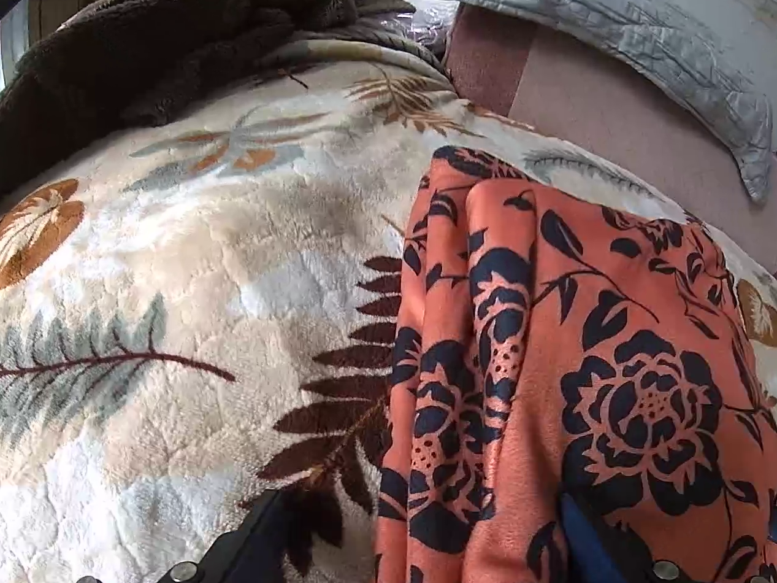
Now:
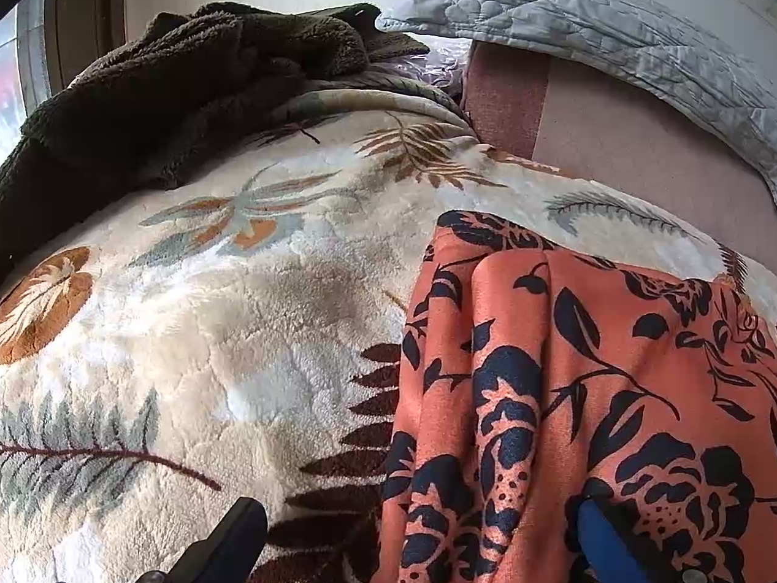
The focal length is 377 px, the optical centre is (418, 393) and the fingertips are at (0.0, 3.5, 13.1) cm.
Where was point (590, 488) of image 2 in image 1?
[589, 367]
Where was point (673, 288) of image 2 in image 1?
[645, 224]
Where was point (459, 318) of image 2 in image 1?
[455, 232]
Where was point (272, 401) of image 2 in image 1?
[285, 296]
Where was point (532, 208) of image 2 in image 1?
[510, 158]
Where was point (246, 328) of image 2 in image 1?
[258, 233]
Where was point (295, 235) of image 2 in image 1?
[297, 161]
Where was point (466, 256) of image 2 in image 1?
[460, 184]
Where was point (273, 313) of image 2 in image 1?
[284, 222]
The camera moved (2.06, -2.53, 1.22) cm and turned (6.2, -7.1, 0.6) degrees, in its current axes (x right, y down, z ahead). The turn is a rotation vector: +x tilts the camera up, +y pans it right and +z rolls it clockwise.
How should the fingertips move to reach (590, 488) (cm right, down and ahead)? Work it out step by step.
Same point in image 1: (589, 367)
Lens distortion: too large to triangulate
Depth by eye ≈ 9.7 cm
Right of the camera ≈ 4.9 cm
Down from the camera ≈ 2.7 cm
From the fingertips = (right, down, depth) − fingertips = (4.9, 2.7, 9.7) − (0.0, 3.5, 13.1) = (4.9, -0.8, -3.4) cm
Between the fingers? maybe
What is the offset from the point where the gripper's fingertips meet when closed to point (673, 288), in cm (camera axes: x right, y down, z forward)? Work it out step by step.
Same point in image 1: (645, 224)
Lens distortion: too large to triangulate
Depth by eye ≈ 14.4 cm
Right of the camera ≈ 12.1 cm
Down from the camera ≈ -5.0 cm
From the fingertips = (right, down, depth) − fingertips = (12.1, -5.0, 14.4) − (0.0, 3.5, 13.1) = (12.1, -8.5, 1.3) cm
Between the fingers? no
